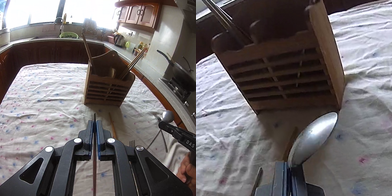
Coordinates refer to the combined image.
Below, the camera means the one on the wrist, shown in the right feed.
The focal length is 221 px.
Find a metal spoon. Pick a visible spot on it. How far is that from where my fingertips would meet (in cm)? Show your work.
Where the fingertips would meet: pixel (287, 170), depth ≈ 12.9 cm
Metal spoon: pixel (313, 138), depth ≈ 10.8 cm
Ahead = object depth - fingertip depth = 10.8 - 12.9 = -2.1 cm
Right of the fingertips ≈ 1.3 cm
Down from the fingertips ≈ -2.2 cm
Distance = √(ahead² + right² + down²) = √((-2.1)² + 1.3² + (-2.2)²) = 3.3 cm
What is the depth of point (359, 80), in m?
0.310
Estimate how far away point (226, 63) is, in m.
0.293
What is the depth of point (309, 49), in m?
0.239
